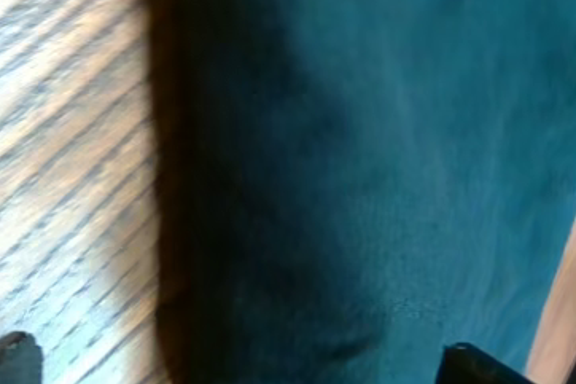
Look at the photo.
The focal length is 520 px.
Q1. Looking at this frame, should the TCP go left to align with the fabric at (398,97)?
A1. No.

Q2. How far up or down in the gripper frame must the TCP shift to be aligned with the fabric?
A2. Jog 0.035 m up.

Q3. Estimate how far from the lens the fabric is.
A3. It's roughly 0.124 m from the lens.

